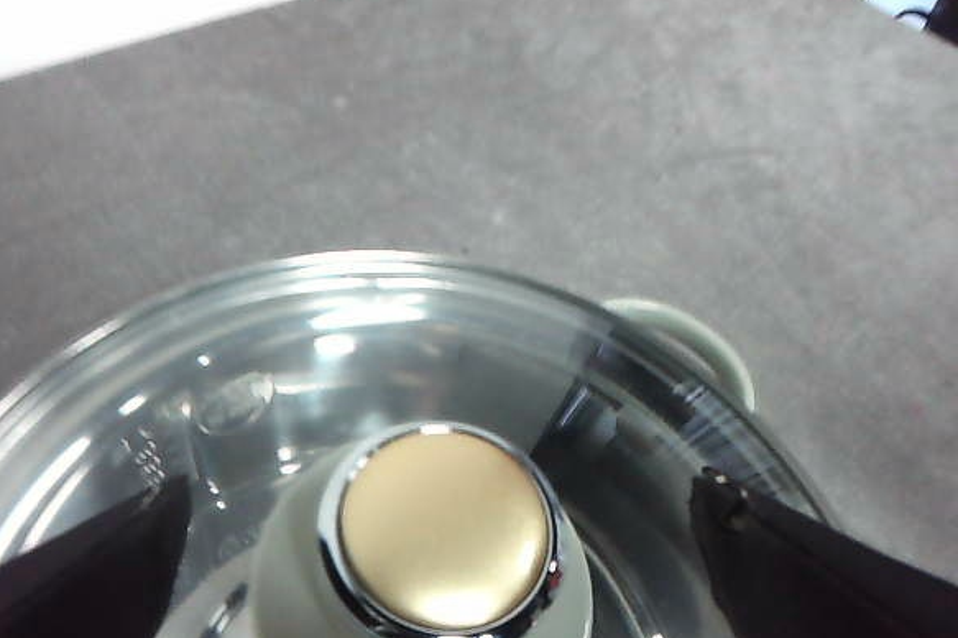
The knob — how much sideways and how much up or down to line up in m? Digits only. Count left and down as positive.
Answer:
(+0.000, +0.014)
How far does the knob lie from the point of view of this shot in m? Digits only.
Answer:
0.142
